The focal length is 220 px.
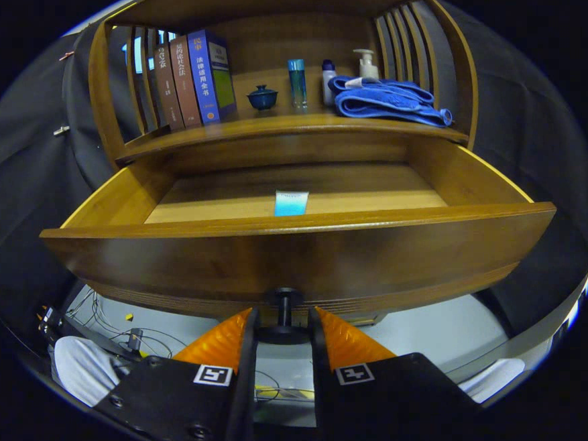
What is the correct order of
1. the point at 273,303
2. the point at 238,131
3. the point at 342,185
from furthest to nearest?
the point at 342,185 > the point at 238,131 > the point at 273,303

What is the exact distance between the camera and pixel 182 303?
0.14 metres

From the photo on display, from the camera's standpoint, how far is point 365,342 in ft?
0.30

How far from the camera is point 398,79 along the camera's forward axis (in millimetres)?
354

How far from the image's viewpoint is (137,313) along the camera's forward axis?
83.1cm

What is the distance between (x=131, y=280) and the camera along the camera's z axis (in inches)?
5.39

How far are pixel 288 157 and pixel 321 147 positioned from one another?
0.07 meters

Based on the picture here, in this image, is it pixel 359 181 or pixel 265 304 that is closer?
pixel 265 304

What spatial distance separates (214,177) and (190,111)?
0.18 meters

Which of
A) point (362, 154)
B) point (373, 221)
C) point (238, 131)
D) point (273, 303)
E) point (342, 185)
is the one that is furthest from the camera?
point (362, 154)

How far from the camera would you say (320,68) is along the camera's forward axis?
42.8 cm

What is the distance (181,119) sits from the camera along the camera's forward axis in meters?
0.37

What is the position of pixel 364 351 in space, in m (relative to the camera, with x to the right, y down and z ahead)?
(0.034, 0.070, 0.082)

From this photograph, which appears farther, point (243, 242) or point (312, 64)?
point (312, 64)

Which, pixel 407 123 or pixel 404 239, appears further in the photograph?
pixel 407 123

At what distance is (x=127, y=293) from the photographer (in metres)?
0.14

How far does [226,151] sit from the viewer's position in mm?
386

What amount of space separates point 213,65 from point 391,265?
494mm

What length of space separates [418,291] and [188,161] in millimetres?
444

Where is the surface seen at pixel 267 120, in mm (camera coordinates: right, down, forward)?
(-38, -167, 289)

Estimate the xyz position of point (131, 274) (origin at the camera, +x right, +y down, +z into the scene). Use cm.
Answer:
(-12.7, 4.8, 13.2)

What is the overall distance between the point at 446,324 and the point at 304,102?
3.497 ft

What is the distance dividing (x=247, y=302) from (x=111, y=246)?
111 millimetres
